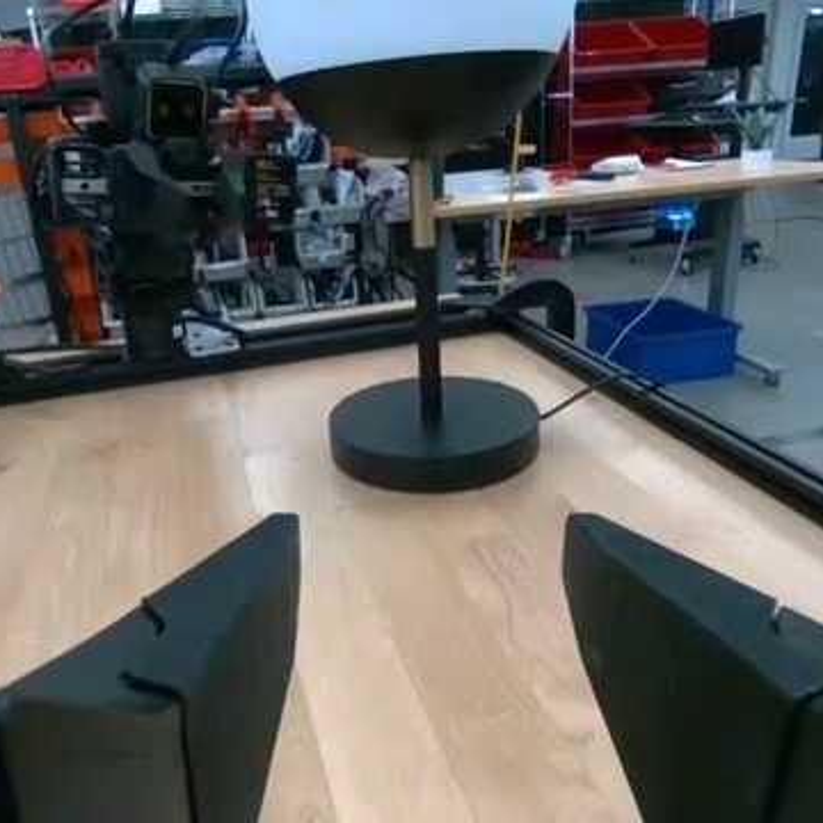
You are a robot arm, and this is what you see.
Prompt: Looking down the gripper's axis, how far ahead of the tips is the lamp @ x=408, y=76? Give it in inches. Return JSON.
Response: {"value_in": 13.0}

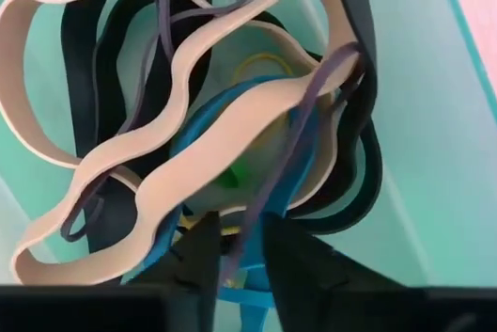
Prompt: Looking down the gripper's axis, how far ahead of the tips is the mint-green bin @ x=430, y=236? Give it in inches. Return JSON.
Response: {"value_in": 0.9}

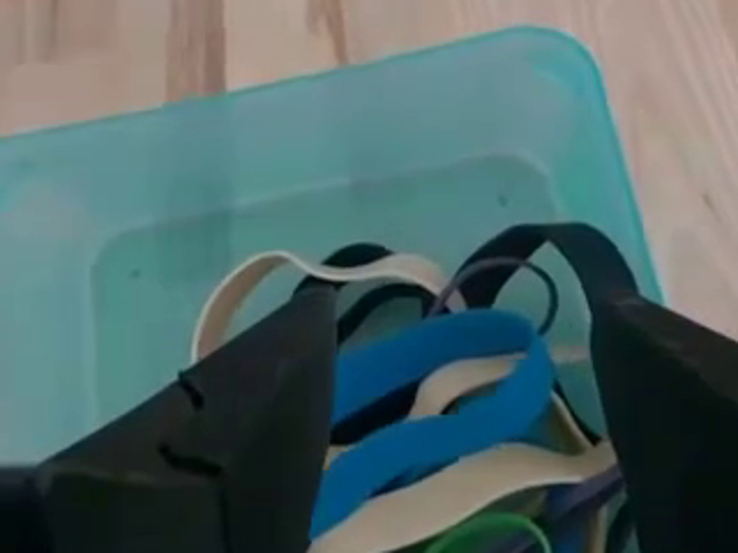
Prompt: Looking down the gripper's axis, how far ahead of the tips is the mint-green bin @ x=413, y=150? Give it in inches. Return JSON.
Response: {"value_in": 6.2}

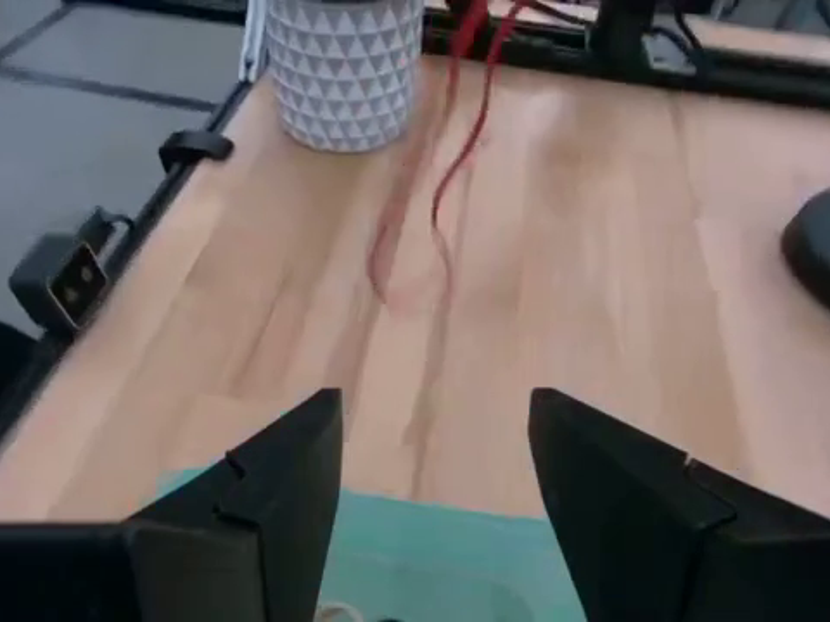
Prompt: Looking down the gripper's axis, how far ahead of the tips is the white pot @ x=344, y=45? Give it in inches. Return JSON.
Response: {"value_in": 14.4}

